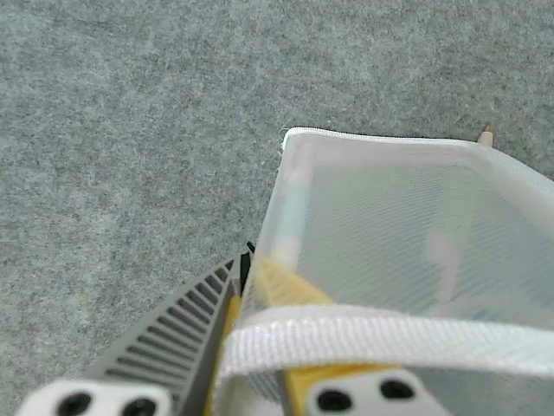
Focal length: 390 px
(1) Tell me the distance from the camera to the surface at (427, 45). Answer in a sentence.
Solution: The depth is 26.8 centimeters.
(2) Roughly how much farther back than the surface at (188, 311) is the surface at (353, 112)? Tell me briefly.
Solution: Just about 18.7 centimeters.
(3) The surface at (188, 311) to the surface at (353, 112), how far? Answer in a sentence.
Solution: I'd say 21.7 centimeters.
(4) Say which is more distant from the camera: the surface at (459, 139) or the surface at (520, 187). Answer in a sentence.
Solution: It would be the surface at (459, 139).
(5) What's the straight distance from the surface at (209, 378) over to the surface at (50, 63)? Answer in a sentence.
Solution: I'd say 23.7 centimeters.
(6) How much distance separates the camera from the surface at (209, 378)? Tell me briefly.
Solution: Close to 6.8 centimeters.
